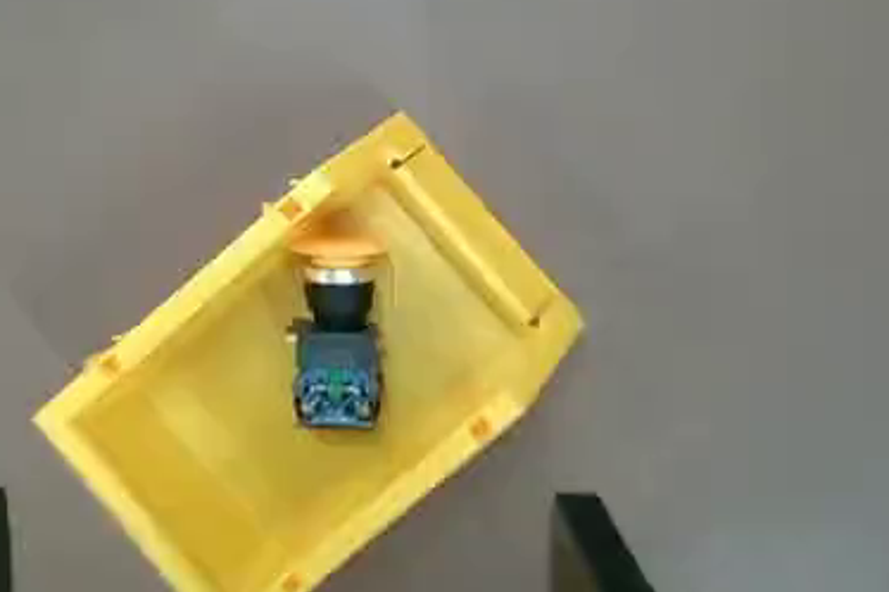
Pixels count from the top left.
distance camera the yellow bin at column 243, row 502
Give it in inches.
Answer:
approx. 16.0 inches
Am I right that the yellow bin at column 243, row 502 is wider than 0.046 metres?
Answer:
yep
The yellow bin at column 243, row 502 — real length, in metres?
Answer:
approx. 0.184 metres
